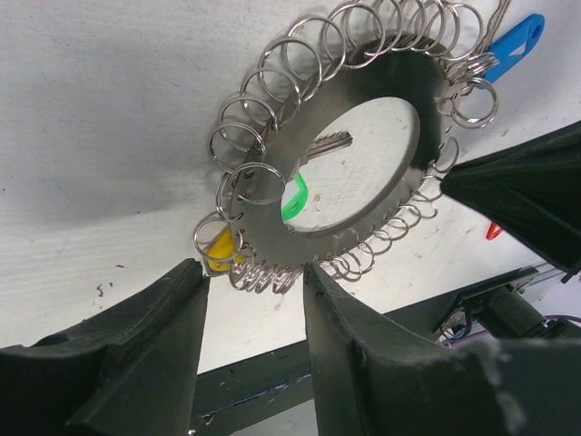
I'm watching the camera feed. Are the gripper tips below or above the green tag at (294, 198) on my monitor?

below

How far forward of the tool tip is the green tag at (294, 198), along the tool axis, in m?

0.056m

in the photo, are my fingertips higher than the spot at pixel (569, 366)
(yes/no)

yes

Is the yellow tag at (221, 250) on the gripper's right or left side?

left

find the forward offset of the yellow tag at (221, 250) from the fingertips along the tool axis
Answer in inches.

1.3in

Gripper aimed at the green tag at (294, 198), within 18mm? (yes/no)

no

